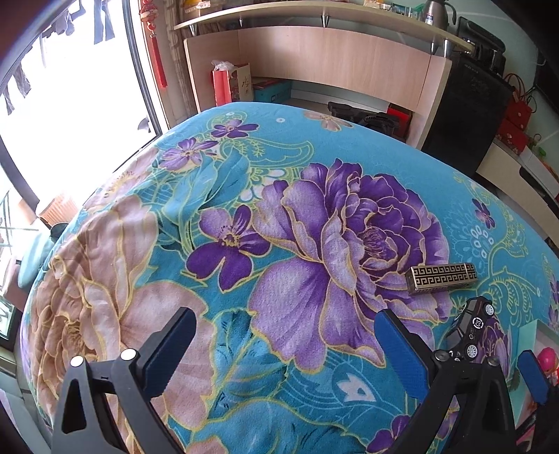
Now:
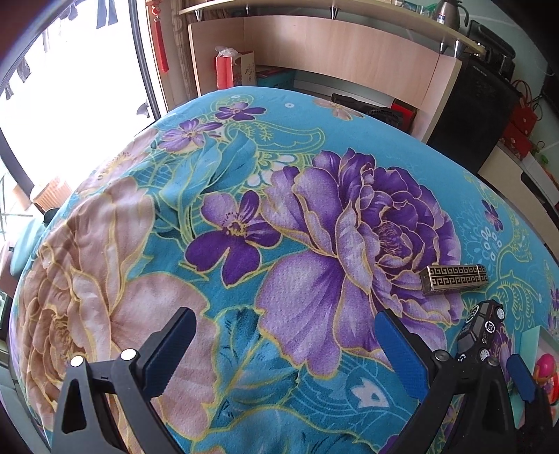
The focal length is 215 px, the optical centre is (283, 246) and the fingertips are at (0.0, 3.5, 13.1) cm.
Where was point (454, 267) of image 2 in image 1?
[439, 266]
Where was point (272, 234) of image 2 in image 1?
[263, 243]
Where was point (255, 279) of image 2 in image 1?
[248, 284]
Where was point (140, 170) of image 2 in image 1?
[143, 189]
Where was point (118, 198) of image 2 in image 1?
[124, 215]
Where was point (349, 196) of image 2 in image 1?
[335, 205]
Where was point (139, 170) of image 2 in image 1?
[143, 189]
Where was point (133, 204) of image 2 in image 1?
[138, 220]
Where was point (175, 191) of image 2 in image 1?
[175, 208]
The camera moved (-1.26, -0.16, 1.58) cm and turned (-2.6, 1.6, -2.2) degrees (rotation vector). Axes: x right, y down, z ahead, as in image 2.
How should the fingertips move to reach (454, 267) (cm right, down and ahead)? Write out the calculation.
Match in image 1: (439, 266)
Lens distortion: too large to triangulate
Depth ≈ 13.5 cm
Right of the camera ≈ 14.0 cm
Down from the camera ≈ 1.7 cm
From the fingertips = (right, down, depth) − fingertips = (14.0, 1.7, 13.5) − (0.0, 3.5, 13.1) = (14.0, -1.8, 0.4) cm
Is that point where the fingertips would close? no
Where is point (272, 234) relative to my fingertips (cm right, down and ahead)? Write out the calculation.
Match in image 1: (263, 243)
Lens distortion: small
With the camera's turn undone = (263, 243) rotated by (2.6, -1.6, 2.2) degrees = (257, 232)
Parallax in x = 257 − 272 = -15 px
Pixels from centre = 257 − 283 = -26 px
Depth = (focal length × move right − pixels from centre × move ahead) / parallax = (215 × (-1.26) − (-26) × 1.58) / (-15) = (-270.9 − (-41.08)) / (-15) = -229.82 / (-15) = 15.3 cm
Right of the camera = (x − centre x) × depth / focal length = (272 − 283) × 15.3 / 215 = -0.8 cm
Down from the camera = (y − centre y) × depth / focal length = (234 − 246) × 15.3 / 215 = -0.9 cm
From the fingertips = (right, down, depth) − fingertips = (-0.8, -0.9, 15.3) − (0.0, 3.5, 13.1) = (-0.8, -4.4, 2.2) cm
Is that point where the fingertips would close? no
